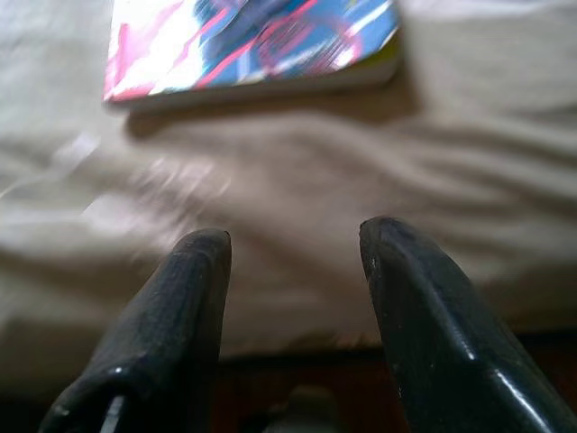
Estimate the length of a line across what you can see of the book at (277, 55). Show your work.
True span ~ 13.6 cm
Opposite edges: (109, 55), (396, 55)
Span in pixels = 396 - 109 = 287 px
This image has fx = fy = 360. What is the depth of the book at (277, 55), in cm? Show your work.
Depth = focal length * true span / span in pixels = 360 * 13.6 / 287 = 17.1 cm
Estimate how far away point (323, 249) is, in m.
0.16
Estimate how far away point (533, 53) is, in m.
0.15
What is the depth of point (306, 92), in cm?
16.2
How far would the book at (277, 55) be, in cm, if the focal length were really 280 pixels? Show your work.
Depth = focal length * true span / span in pixels = 280 * 13.6 / 287 = 13.3 cm
